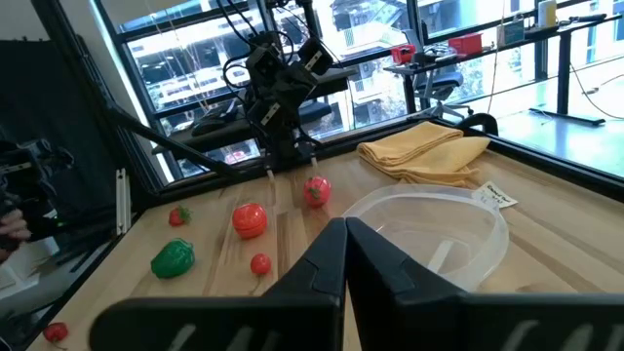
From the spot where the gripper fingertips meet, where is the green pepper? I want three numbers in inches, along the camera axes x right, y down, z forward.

(-8.4, 3.8, 13.1)

